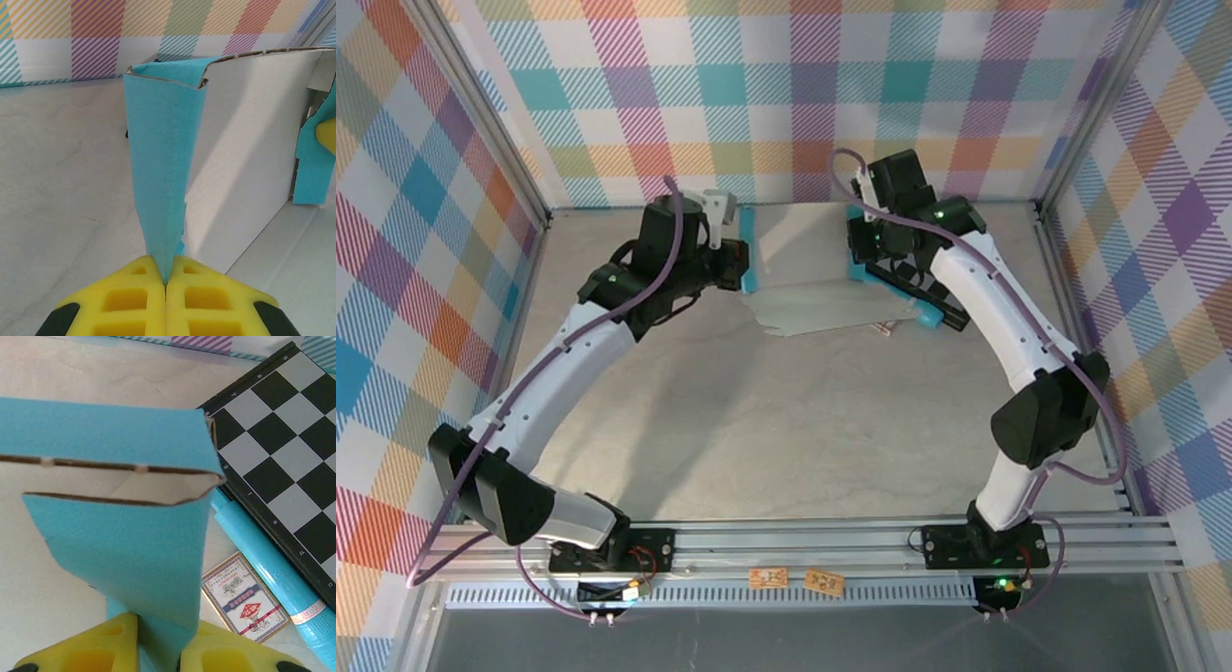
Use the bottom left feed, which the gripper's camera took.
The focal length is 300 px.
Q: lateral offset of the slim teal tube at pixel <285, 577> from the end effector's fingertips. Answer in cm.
13.6 right
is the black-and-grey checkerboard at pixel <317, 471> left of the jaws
No.
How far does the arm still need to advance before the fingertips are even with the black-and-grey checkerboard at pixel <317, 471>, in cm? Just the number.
24.6
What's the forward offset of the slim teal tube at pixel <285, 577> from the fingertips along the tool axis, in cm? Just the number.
18.2
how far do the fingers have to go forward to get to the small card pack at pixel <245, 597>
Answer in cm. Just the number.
18.4
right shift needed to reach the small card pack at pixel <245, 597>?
Yes.
